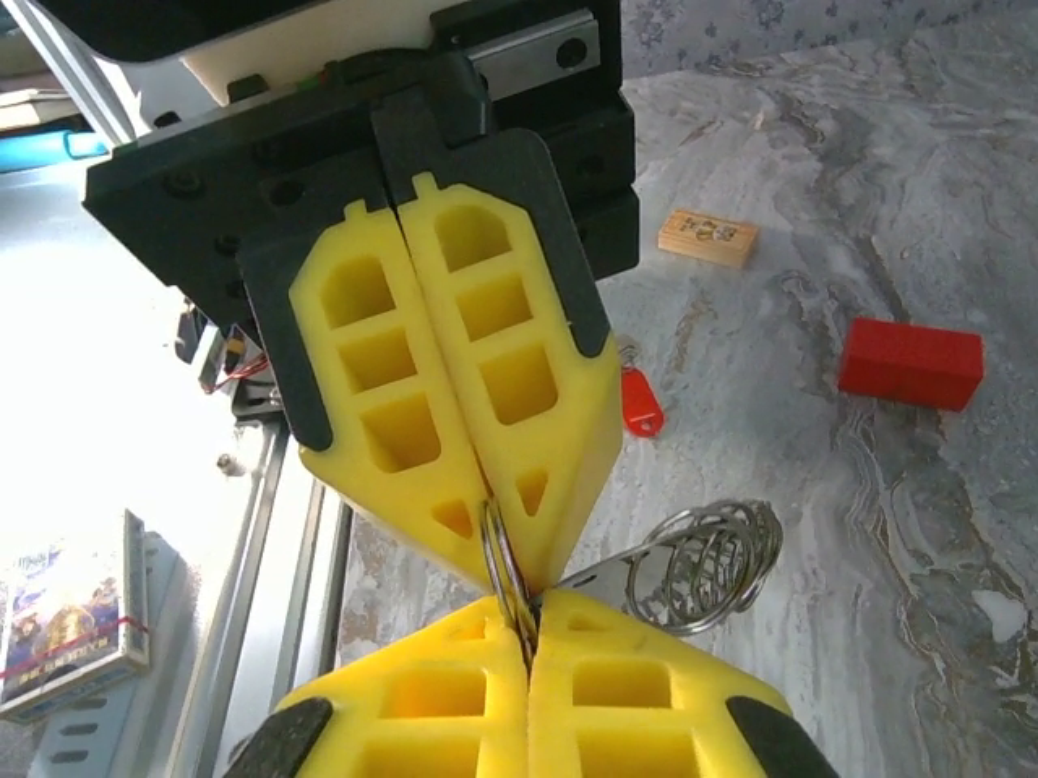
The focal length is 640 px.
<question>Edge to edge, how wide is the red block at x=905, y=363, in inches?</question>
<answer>1.5 in</answer>
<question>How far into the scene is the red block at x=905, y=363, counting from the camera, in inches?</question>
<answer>12.4 in</answer>
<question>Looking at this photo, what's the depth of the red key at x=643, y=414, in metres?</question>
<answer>0.345 m</answer>
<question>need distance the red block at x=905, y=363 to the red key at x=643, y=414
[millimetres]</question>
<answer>132 mm</answer>
